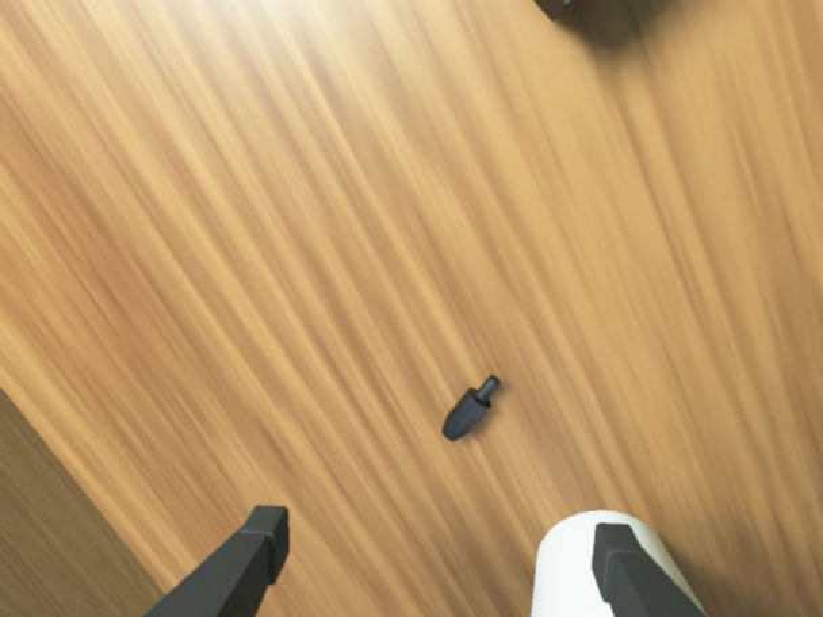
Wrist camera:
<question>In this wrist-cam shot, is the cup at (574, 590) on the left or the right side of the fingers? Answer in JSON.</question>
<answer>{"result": "right"}</answer>
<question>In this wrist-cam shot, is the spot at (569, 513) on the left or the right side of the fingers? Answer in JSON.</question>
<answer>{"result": "right"}</answer>
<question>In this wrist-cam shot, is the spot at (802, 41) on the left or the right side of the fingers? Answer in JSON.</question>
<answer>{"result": "right"}</answer>
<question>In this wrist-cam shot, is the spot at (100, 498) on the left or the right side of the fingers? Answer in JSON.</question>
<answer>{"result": "left"}</answer>
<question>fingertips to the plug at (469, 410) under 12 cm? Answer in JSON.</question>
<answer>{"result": true}</answer>
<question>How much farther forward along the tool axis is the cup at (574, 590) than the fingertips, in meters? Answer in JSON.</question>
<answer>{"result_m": 0.041}</answer>
